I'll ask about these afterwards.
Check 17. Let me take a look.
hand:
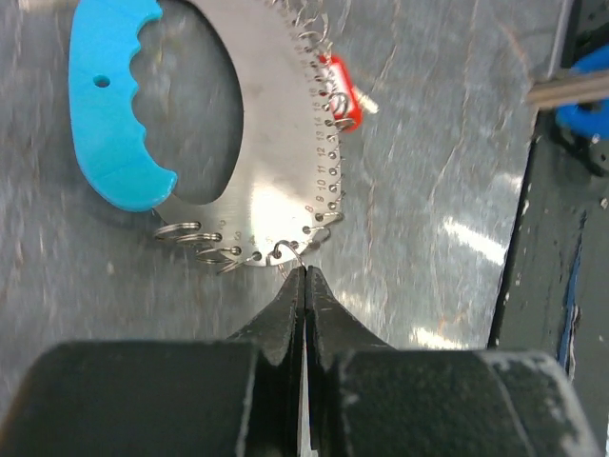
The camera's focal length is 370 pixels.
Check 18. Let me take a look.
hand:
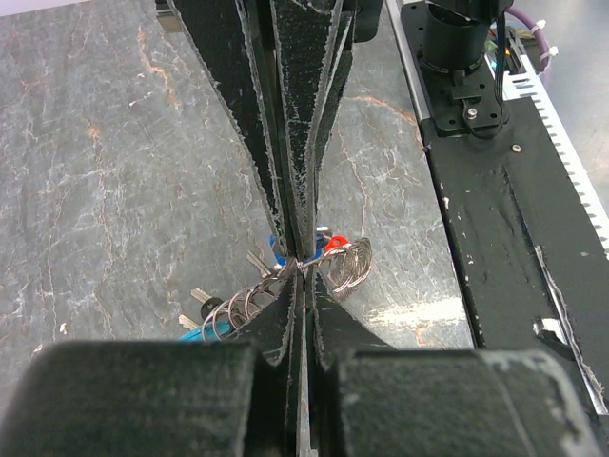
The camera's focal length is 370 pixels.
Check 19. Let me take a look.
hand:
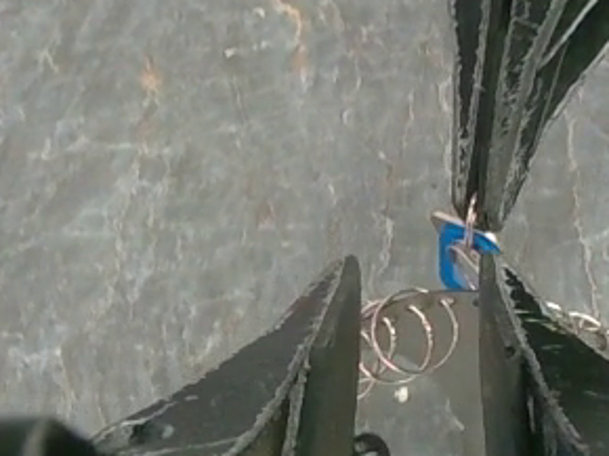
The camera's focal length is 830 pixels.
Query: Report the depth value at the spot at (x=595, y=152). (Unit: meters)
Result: 0.463
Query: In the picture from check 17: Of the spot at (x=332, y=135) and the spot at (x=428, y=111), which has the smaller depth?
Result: spot at (x=332, y=135)
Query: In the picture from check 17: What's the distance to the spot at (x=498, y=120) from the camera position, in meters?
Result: 0.283
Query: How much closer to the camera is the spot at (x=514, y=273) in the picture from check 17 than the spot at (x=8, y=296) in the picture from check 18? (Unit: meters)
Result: 0.094
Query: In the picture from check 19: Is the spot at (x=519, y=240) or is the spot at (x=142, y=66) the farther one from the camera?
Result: spot at (x=142, y=66)
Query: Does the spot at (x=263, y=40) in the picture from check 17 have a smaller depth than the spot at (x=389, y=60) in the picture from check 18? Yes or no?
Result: yes
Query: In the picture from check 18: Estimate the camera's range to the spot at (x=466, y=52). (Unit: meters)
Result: 0.362
